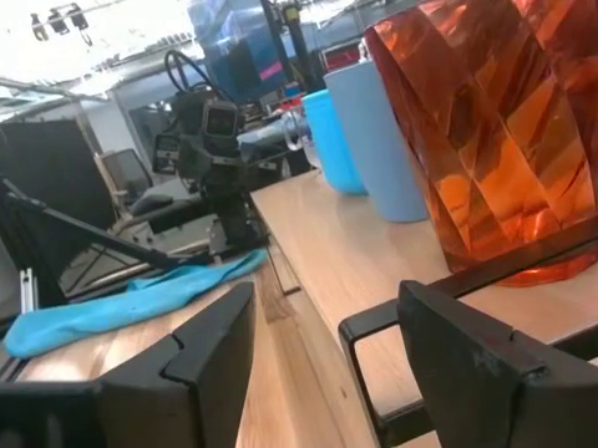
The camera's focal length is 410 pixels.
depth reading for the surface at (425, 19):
0.15 m
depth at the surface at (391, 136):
0.24 m
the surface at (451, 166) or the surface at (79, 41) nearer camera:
The surface at (451, 166)
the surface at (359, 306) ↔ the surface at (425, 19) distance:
0.12 m
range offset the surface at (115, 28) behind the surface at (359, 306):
4.35 m
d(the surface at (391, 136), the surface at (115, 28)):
5.29 m
